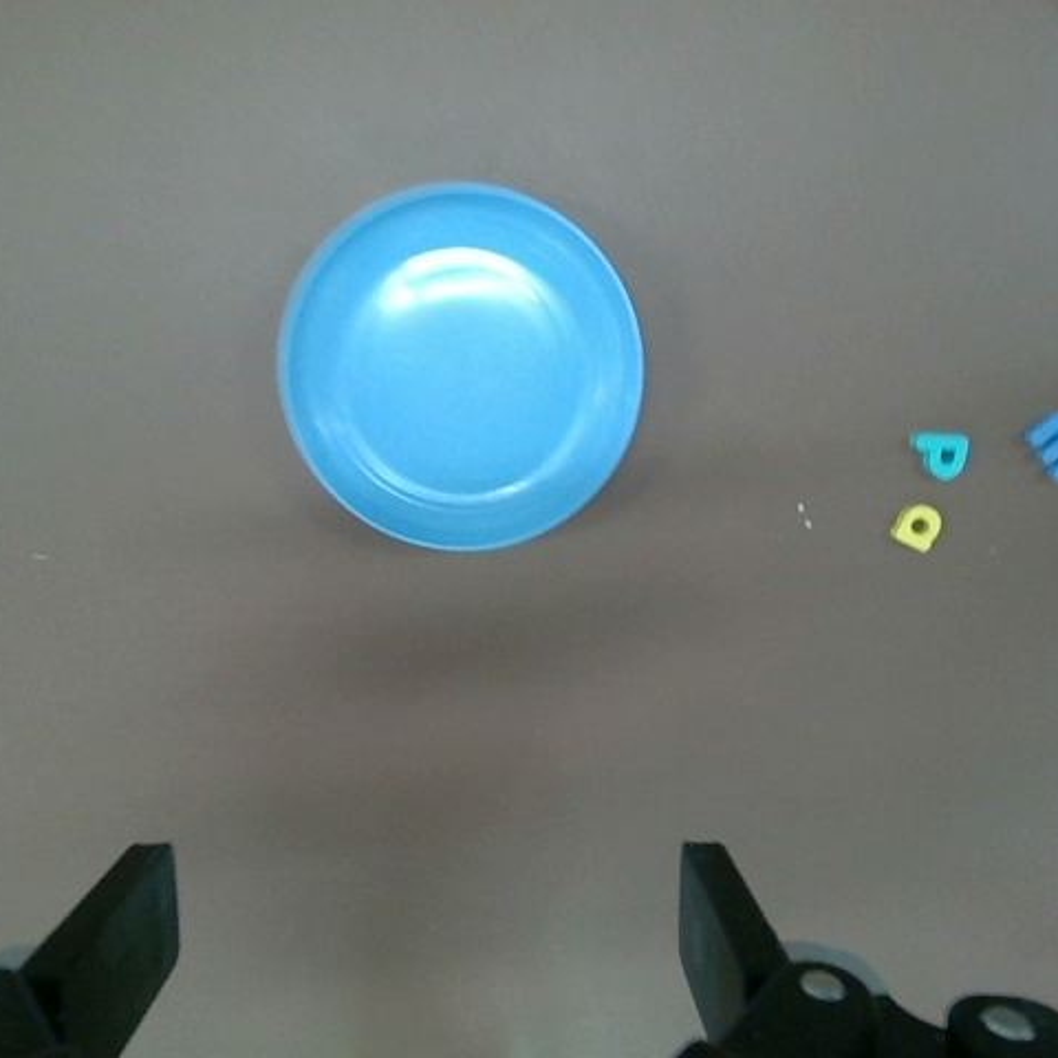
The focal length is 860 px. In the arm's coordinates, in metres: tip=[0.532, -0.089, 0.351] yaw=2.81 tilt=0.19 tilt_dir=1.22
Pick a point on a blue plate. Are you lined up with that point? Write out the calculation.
Blue plate: pixel (459, 362)
Spot straight below the gripper: (468, 480)
Error right in the image ≈ -0.003 m
Error up in the image ≈ 0.068 m
Image right, in the arm's axes = (cos(yaw), sin(yaw)) = (cos(2.81), sin(2.81)) = (-0.946, 0.326)
Image up, in the arm's axes = (-sin(yaw), cos(yaw)) = (-0.326, -0.946)
Move = error right * image right + error up * image up = -0.003 * (-0.946, 0.326) + 0.068 * (-0.326, -0.946) = (-0.019, -0.065) m
Goal = tip + move = (0.532, -0.089) + (-0.019, -0.065) = (0.513, -0.154) m
Distance to move = sqrt((-0.019)^2 + (-0.065)^2) = 0.068 m
Lined up (within 0.02 m)? 0.068 >= 0.02, so no
